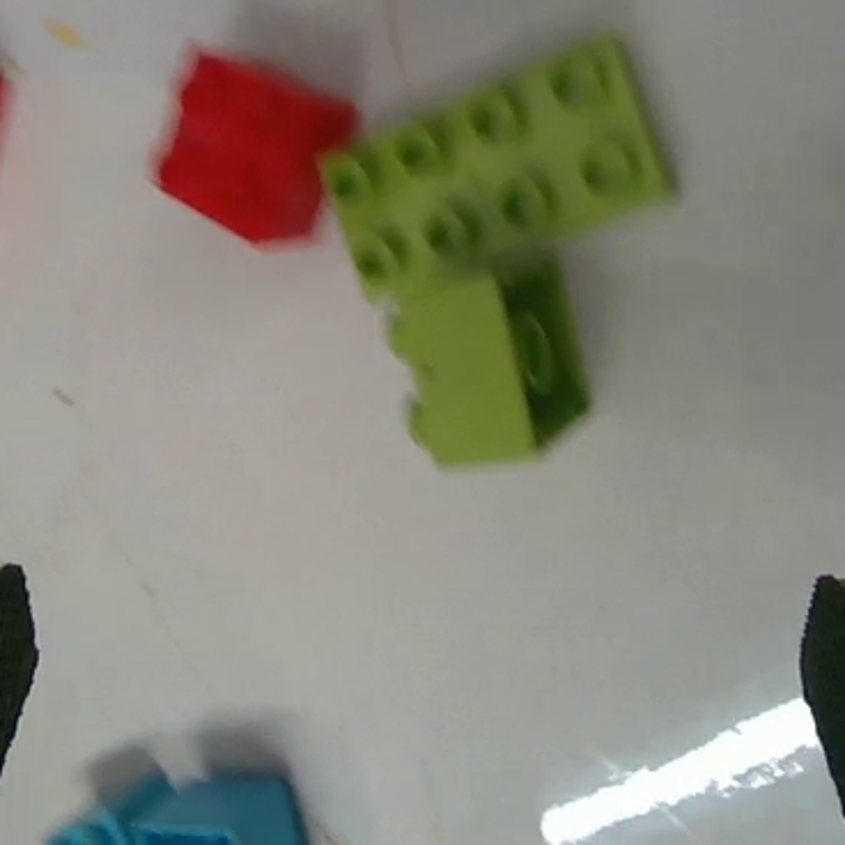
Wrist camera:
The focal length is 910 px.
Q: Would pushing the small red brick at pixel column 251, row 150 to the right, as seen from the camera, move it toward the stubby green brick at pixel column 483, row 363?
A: Yes.
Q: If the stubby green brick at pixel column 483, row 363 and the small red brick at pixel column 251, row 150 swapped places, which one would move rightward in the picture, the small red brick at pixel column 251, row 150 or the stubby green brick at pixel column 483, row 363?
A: The small red brick.
